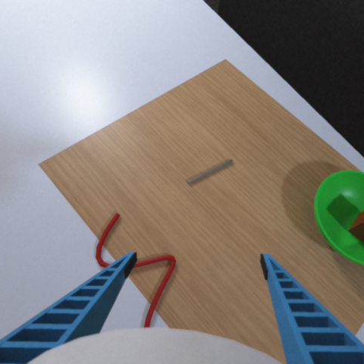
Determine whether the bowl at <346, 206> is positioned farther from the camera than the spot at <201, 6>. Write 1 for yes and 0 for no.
0
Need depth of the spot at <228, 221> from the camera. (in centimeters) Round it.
~31 centimeters
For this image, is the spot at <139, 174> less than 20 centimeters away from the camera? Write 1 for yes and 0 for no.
0
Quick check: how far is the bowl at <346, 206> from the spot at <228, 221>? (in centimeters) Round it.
~14 centimeters
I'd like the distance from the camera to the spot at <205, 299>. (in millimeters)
~277 millimeters
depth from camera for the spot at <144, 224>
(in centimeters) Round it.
~31 centimeters
